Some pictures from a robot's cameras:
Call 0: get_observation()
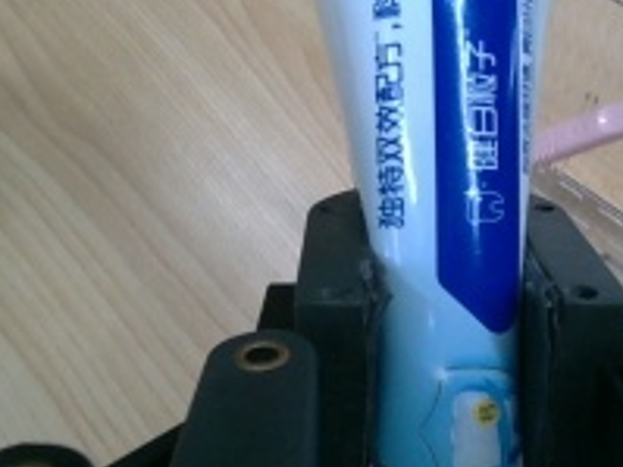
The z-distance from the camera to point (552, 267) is 3.1 in.
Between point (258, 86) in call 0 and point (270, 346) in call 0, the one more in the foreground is point (270, 346) in call 0.
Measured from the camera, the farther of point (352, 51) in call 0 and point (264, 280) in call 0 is point (264, 280) in call 0.
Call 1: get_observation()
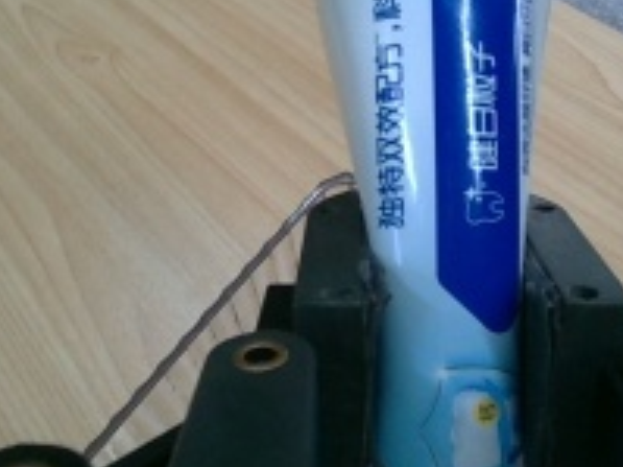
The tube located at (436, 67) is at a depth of 3.0 in.
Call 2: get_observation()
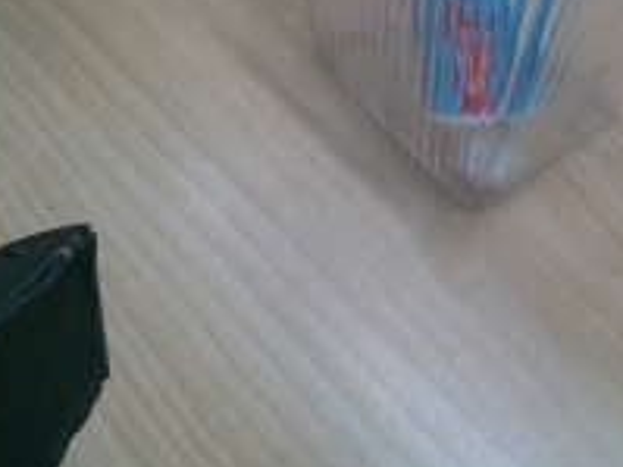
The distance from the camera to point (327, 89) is 10.2 in.
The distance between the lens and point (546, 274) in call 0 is 3.1 in.
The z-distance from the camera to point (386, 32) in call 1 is 3.1 in.
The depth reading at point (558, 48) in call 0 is 9.6 in.
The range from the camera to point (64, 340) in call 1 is 10.2 in.
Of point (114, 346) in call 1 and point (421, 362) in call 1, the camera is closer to point (421, 362) in call 1.
